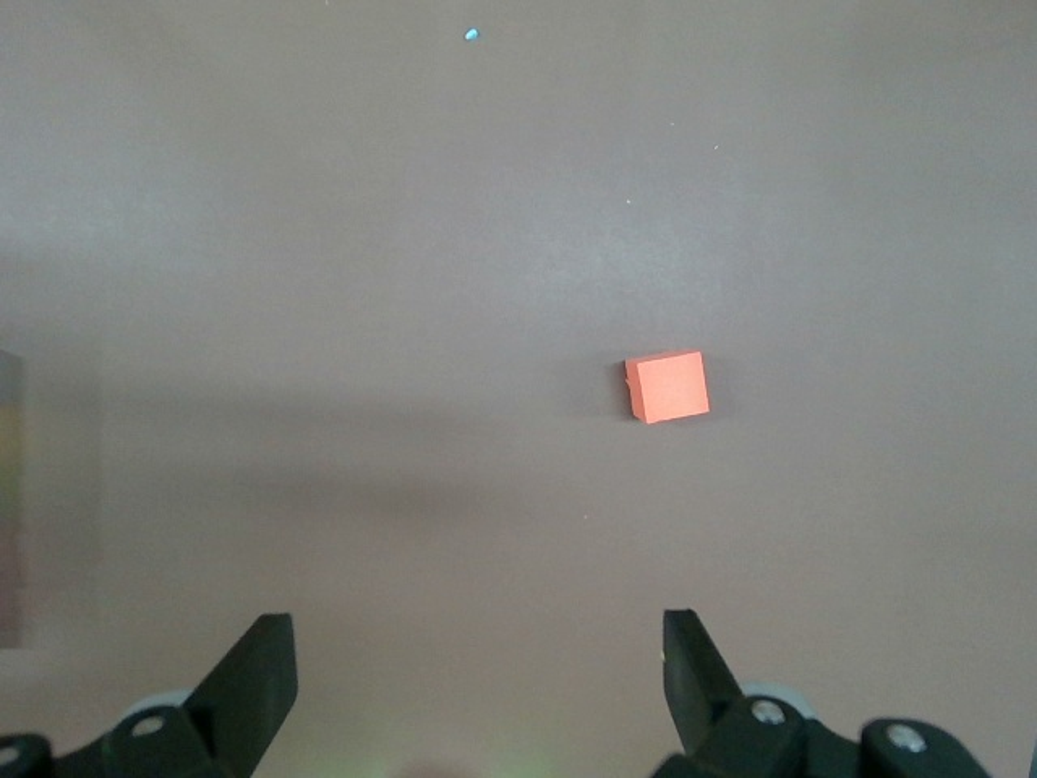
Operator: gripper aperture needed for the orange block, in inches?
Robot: 2.8
